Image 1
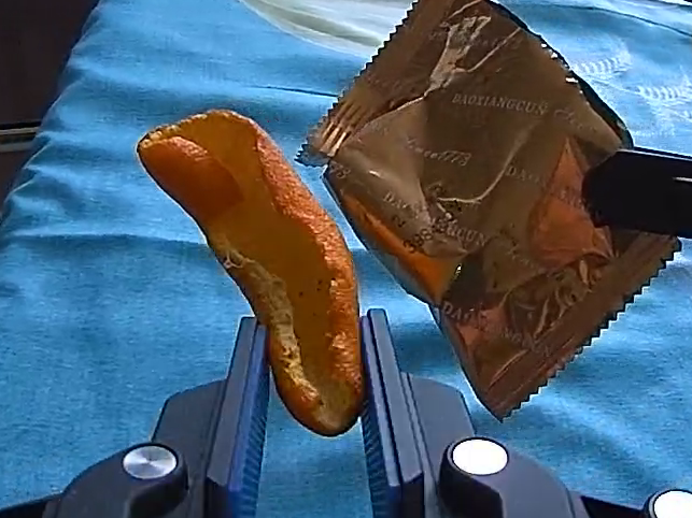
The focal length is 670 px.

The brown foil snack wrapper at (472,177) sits 0.169 m from the camera.
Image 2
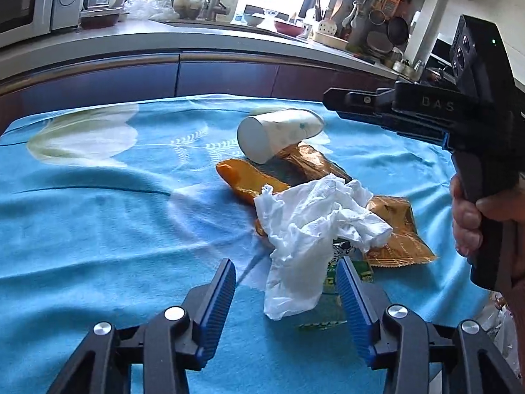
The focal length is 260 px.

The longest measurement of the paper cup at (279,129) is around 0.092 m.
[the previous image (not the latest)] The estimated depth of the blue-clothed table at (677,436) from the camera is 0.183 m.
